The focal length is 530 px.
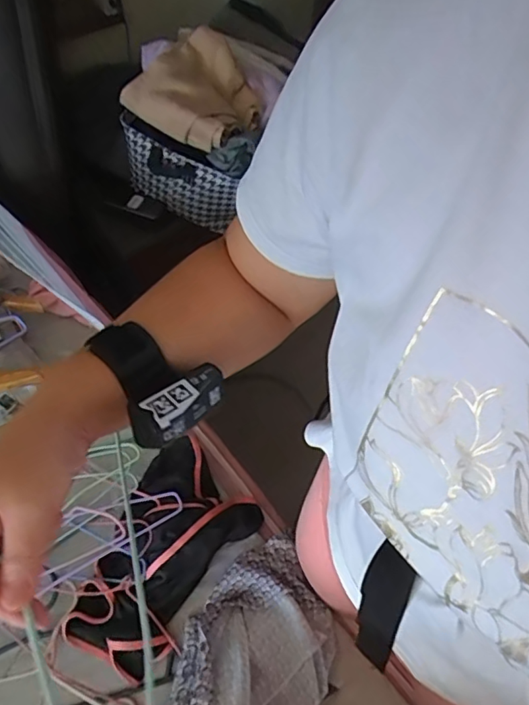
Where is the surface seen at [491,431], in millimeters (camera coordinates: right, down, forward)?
(104, 36, 240)

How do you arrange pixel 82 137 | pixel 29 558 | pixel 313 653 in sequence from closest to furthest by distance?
pixel 29 558 → pixel 313 653 → pixel 82 137

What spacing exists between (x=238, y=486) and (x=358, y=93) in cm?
67.6

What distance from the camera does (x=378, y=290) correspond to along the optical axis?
0.271 meters

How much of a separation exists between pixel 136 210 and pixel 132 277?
0.143 metres

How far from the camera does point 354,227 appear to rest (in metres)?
0.267

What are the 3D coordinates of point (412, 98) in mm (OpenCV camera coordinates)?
(61, -105, 219)

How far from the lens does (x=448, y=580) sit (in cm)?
28.5

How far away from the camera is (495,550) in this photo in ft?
0.843

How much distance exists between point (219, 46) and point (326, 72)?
36.50 inches

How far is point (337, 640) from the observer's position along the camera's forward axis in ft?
2.300

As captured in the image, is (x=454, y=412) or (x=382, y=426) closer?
(x=454, y=412)

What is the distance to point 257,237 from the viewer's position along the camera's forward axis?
0.347 m

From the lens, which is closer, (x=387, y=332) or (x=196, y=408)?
(x=387, y=332)

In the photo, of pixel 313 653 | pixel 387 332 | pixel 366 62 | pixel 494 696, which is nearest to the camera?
pixel 366 62

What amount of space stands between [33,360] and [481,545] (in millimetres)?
815

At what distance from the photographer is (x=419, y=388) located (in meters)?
0.253

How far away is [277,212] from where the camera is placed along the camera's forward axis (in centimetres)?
32.0

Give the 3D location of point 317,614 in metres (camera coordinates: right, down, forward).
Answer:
(0.072, 0.355, 0.711)

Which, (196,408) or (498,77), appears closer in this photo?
(498,77)

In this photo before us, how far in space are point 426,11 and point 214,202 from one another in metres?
0.915

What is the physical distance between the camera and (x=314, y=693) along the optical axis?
2.113 feet

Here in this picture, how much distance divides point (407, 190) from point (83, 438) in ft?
0.796
